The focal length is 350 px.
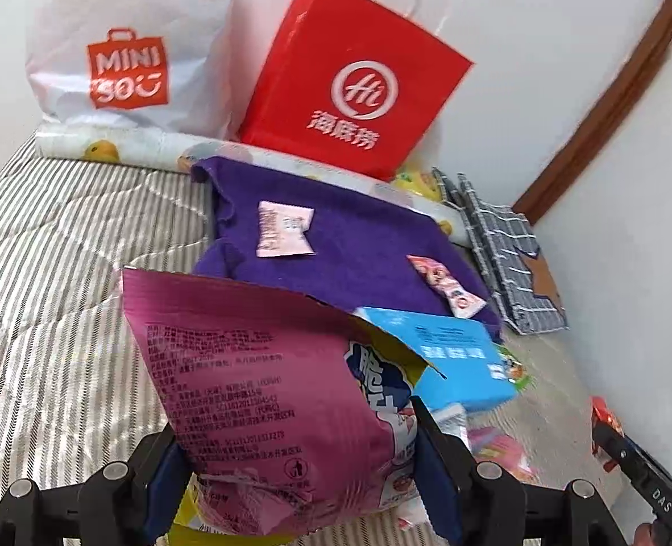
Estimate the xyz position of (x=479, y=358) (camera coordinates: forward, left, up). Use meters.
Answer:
(0.278, -0.125, -0.070)

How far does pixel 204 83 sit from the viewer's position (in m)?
0.32

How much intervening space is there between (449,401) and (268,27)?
0.49m

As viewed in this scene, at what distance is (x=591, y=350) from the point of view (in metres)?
0.60

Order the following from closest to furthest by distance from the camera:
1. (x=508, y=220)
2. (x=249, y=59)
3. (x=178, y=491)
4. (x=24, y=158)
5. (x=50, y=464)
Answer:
(x=178, y=491) < (x=50, y=464) < (x=24, y=158) < (x=249, y=59) < (x=508, y=220)

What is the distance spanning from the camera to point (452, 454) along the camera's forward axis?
79 mm

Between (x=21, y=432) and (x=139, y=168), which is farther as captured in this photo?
(x=139, y=168)

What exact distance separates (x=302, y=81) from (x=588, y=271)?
2.279ft

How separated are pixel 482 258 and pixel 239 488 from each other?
544 millimetres

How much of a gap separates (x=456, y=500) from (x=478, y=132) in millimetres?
702

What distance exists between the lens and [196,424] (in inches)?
3.06

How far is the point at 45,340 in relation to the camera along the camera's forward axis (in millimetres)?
169

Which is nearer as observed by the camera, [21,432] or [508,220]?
[21,432]

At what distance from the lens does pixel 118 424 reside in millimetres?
162

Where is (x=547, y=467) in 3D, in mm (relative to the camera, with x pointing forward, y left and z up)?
(314, -261, -219)

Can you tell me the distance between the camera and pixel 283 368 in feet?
0.28

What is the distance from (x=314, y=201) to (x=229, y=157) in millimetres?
116

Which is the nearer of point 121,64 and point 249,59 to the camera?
point 121,64

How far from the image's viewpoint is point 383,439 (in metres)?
0.09

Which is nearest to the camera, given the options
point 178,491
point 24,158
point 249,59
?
point 178,491

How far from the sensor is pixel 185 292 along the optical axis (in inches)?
3.28

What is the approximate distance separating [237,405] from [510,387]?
282mm

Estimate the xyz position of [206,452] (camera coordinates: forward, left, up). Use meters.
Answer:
(0.078, 0.033, -0.046)
